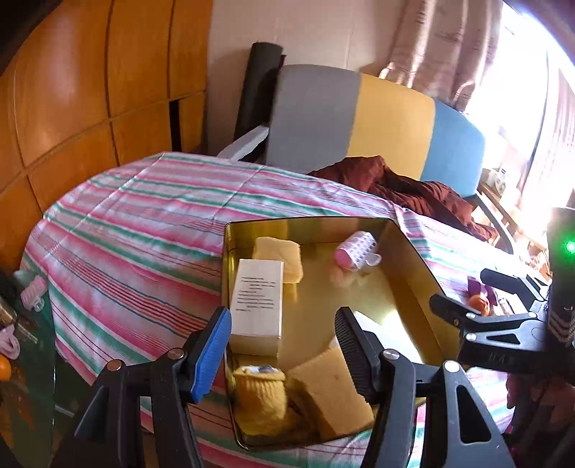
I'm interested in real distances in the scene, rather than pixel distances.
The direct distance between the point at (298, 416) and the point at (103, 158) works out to 36.7 in.
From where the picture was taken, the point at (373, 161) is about 23.4 in away.
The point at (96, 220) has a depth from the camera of 14.0 in.
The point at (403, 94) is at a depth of 27.6 in.
